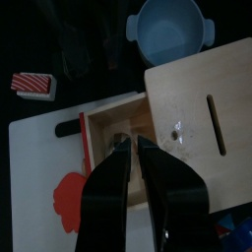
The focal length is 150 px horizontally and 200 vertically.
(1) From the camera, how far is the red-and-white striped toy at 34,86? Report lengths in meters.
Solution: Close to 0.293 m.
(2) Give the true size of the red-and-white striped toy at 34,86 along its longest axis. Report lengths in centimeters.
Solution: About 8.3 cm.
